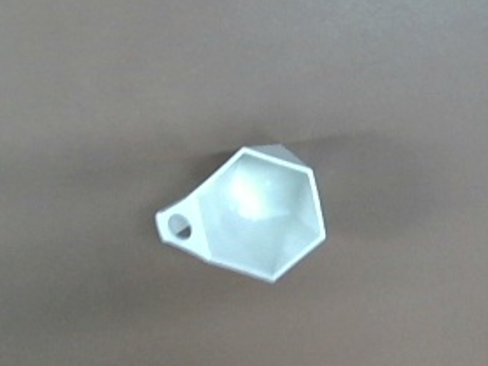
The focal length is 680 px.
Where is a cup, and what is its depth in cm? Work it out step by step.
Position in the image: (250, 211)
Opposite edges: (202, 258), (312, 173)
Span in pixels = sqrt((312 - 202)^2 + (258 - 173)^2) = 139 px
Actual span: about 10.2 cm
Depth = focal length * actual span / span in pixels = 680 * 10.2 / 139 = 49.9 cm
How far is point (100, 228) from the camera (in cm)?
52.8
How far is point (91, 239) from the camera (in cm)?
53.1
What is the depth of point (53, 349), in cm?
55.4
